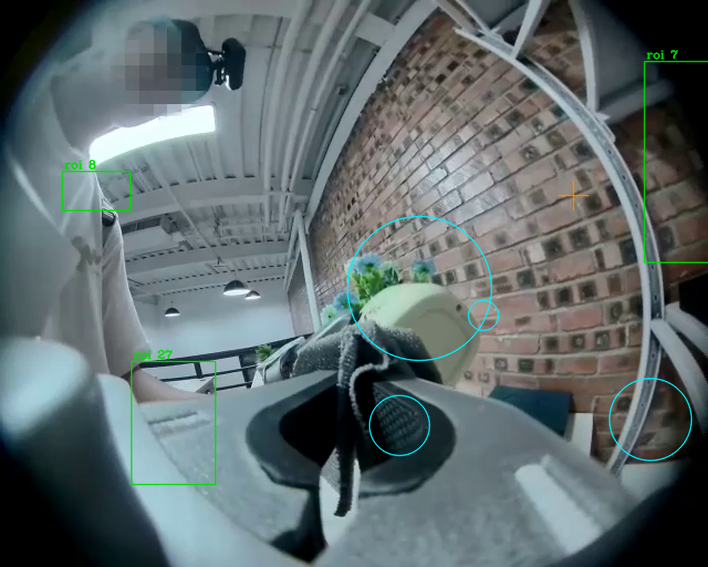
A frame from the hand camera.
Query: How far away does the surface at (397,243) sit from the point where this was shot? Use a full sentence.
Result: The surface at (397,243) has a depth from the camera of 76.4 centimetres.
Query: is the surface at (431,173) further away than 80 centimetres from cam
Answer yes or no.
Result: No.
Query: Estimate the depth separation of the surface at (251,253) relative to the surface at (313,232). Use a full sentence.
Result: How much farther the surface at (251,253) is than the surface at (313,232) from the camera: 123.2 centimetres.
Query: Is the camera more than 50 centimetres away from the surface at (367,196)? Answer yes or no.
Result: Yes.
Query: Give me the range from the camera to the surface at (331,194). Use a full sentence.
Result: In camera coordinates, the surface at (331,194) has a depth of 140.1 centimetres.
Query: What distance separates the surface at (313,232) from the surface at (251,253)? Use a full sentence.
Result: A string stretched from the surface at (313,232) to the surface at (251,253) would measure 210.9 centimetres.
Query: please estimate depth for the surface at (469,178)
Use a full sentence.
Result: The z-distance from the camera to the surface at (469,178) is 41.4 centimetres.
